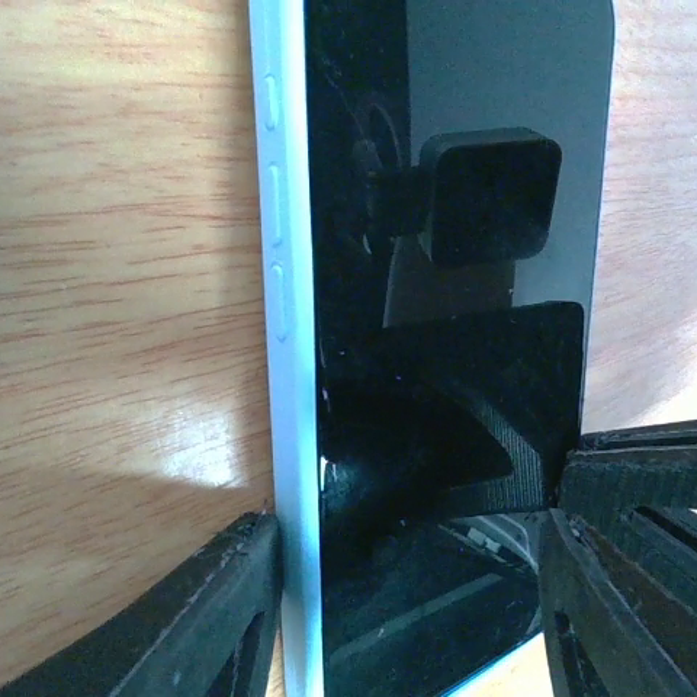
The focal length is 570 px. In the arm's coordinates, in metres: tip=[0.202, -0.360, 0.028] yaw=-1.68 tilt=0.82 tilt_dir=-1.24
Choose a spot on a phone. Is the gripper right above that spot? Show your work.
Phone: at (433, 129)
Where the gripper would land: (378, 528)
Error right in the picture: about 0.008 m
Error up in the picture: about 0.068 m
Picture right, in the arm's axes = (cos(yaw), sin(yaw)) = (cos(-1.68), sin(-1.68)) = (-0.109, -0.994)
Picture up, in the arm's axes = (-sin(yaw), cos(yaw)) = (0.994, -0.109)
Move = error right * picture right + error up * picture up = 0.008 * (-0.109, -0.994) + 0.068 * (0.994, -0.109) = (0.067, -0.015) m
Goal = tip + move = (0.202, -0.360) + (0.067, -0.015) = (0.269, -0.375) m
Length of the move = sqrt(0.067^2 + (-0.015)^2) = 0.069 m
Lined up (within 0.02 m)? 0.069 >= 0.02, so no
